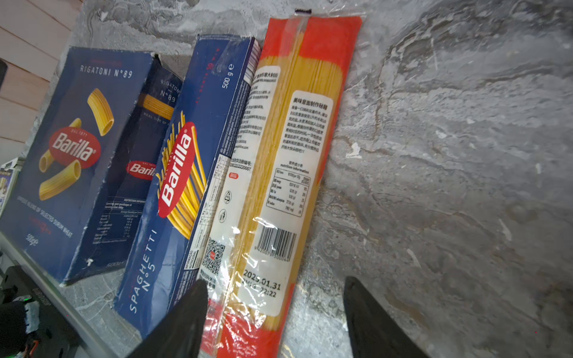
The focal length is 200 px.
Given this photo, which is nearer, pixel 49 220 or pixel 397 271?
pixel 397 271

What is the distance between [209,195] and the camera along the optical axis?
0.178 metres

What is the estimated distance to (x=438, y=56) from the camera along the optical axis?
0.516 ft

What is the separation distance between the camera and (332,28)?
0.557 feet

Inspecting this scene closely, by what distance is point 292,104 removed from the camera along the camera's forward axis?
164 mm

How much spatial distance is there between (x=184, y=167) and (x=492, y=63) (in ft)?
0.815

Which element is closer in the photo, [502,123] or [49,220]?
[502,123]

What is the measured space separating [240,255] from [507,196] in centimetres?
18.4

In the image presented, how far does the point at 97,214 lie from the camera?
6.57 inches

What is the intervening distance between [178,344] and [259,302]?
3.56 inches

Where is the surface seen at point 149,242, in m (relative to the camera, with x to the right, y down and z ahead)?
(-0.108, 0.055, 0.177)

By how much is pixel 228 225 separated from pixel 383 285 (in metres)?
0.123

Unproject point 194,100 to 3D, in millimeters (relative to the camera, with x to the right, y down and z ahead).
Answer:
(-72, -65, 186)

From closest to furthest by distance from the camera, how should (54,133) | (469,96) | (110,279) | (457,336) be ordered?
(457,336)
(469,96)
(54,133)
(110,279)

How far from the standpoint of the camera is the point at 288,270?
0.491 feet

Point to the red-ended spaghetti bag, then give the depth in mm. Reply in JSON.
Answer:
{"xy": [291, 155], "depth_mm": 159}

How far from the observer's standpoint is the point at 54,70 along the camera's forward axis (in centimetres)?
44.7

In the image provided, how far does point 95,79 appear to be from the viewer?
0.682ft
